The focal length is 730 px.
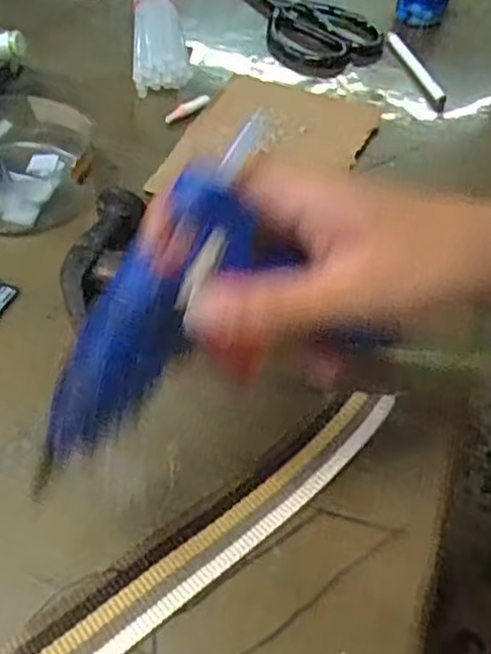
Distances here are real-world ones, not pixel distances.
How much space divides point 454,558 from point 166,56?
0.63m

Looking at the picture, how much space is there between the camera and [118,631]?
298 mm

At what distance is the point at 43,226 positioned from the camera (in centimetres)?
44.3

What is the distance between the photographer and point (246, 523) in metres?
0.34

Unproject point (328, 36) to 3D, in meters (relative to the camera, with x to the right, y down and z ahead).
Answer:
(0.075, -0.260, 0.640)

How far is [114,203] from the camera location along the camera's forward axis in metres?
0.43

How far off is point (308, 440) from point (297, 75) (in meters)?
0.37

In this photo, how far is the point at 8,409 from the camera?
35.7 centimetres

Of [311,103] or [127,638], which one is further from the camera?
[311,103]

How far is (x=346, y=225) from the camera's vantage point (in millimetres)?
247

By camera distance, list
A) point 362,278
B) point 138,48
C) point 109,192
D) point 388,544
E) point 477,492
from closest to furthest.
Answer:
1. point 362,278
2. point 388,544
3. point 109,192
4. point 138,48
5. point 477,492

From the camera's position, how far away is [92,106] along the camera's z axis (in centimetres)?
54.0

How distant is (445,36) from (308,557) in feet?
2.15

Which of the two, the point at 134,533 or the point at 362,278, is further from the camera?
the point at 134,533

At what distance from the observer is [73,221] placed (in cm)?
44.5

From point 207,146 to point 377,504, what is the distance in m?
0.28

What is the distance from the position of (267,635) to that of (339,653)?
29 mm

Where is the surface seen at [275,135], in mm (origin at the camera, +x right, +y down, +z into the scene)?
(22, -142, 531)

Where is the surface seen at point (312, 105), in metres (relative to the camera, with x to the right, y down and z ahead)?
(0.052, -0.173, 0.562)

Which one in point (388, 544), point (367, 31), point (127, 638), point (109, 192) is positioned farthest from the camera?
point (367, 31)

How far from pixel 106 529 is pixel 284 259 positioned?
0.495 feet

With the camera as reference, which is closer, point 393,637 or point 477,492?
point 393,637

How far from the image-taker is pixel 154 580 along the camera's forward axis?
310 millimetres
